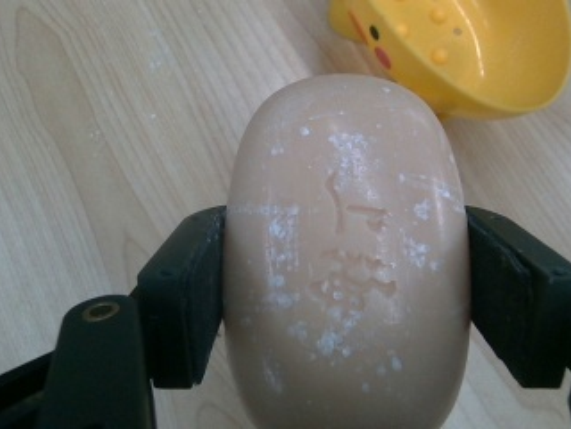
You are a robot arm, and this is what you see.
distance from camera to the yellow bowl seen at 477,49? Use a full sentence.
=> The camera is separated from the yellow bowl seen at 477,49 by 16.7 centimeters.
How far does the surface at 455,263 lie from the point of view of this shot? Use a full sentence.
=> Looking through the camera, the surface at 455,263 is about 8.0 centimeters away.
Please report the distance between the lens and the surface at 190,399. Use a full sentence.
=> The camera sees the surface at 190,399 at a depth of 15.8 centimeters.
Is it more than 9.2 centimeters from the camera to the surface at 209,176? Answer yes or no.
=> yes
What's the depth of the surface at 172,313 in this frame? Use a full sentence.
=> In camera coordinates, the surface at 172,313 has a depth of 6.7 centimeters.
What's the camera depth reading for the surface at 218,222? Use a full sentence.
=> As far as I can tell, the surface at 218,222 is 8.9 centimeters from the camera.
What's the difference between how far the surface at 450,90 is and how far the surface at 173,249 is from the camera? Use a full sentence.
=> The depth of the surface at 450,90 exceeds that of the surface at 173,249 by 5.9 centimeters.
